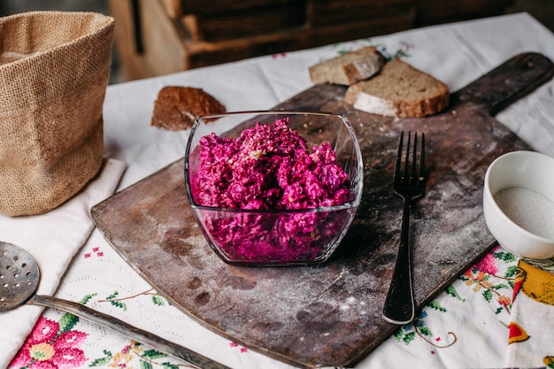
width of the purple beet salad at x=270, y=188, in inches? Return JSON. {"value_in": 4.6}
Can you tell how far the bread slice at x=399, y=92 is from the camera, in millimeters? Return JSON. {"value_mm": 832}
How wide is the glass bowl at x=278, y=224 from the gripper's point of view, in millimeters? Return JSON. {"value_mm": 131}
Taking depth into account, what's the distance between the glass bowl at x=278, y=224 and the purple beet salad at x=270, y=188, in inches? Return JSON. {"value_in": 1.6}
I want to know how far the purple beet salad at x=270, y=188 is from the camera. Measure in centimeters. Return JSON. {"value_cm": 64.7}
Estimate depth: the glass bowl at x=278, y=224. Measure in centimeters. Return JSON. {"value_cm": 61.6}
